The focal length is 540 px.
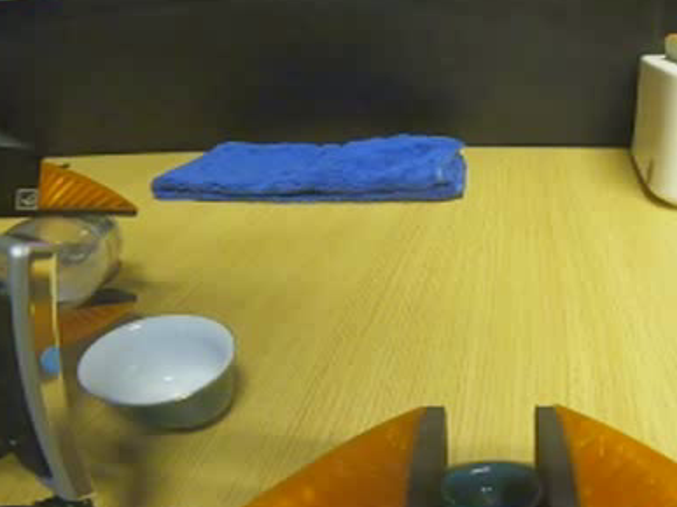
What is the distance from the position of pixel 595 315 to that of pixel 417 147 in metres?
0.34

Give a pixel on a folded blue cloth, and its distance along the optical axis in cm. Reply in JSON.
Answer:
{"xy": [319, 168], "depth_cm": 54.7}

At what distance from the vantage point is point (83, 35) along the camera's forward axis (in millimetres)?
639

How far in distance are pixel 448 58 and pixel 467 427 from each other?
47.5cm

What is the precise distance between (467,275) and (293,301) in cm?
11.8

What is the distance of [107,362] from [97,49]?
2.013 feet

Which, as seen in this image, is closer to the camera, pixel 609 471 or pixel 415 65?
pixel 609 471

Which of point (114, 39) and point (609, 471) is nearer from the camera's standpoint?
point (609, 471)

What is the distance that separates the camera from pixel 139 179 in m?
0.66

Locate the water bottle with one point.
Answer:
(60, 242)

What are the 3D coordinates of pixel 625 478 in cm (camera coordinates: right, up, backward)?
(5.7, -5.6, -9.0)

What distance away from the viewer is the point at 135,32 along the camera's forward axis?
62.0 cm

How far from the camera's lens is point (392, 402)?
0.24 metres

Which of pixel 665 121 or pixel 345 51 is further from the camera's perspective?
pixel 345 51

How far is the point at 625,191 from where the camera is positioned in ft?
1.43

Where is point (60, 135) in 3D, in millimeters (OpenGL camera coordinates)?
(-510, 218, -794)

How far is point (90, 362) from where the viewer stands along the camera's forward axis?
24.2cm

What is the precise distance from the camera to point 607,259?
332 mm

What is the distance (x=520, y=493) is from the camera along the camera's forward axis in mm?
101
